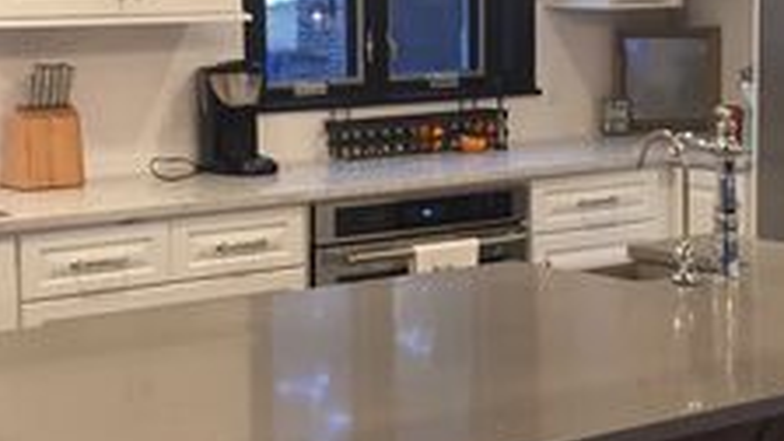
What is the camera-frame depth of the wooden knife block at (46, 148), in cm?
448.8
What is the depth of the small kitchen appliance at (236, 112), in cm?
486.7
